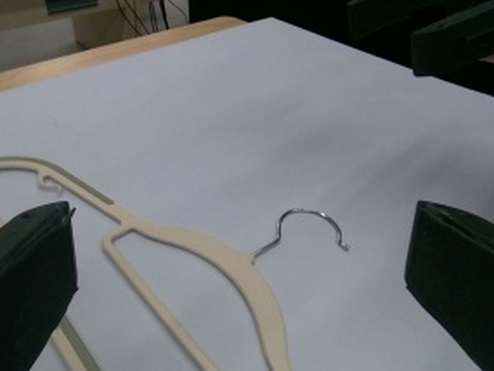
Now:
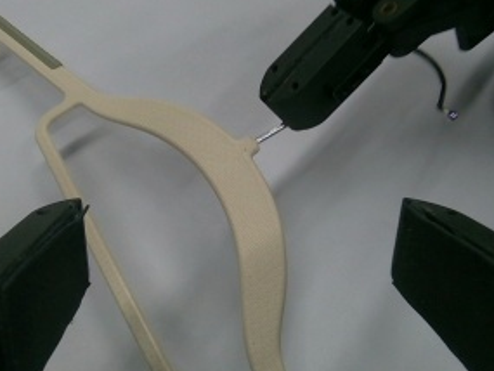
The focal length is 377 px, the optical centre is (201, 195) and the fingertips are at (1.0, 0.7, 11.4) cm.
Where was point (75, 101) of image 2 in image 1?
[129, 226]
